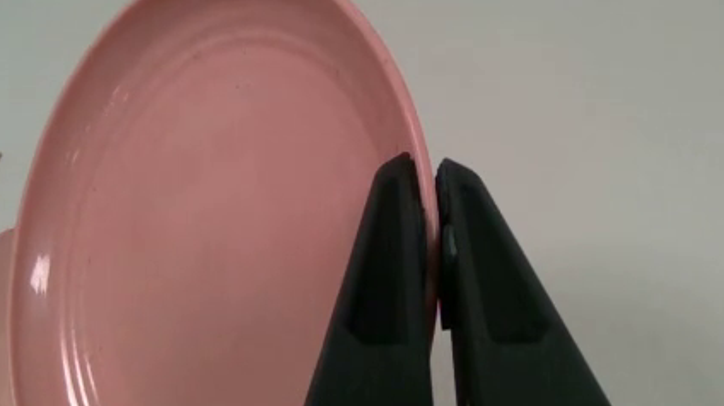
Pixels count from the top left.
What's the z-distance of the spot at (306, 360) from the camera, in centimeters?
Somewhere near 14.4 centimeters.
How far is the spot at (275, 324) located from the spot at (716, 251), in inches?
About 10.7 inches, straight-line.
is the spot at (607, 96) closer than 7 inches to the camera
No
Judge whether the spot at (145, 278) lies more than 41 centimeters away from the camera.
No
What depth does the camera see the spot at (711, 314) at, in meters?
0.285 meters.
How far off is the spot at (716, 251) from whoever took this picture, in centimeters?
I'd say 30.6 centimeters.
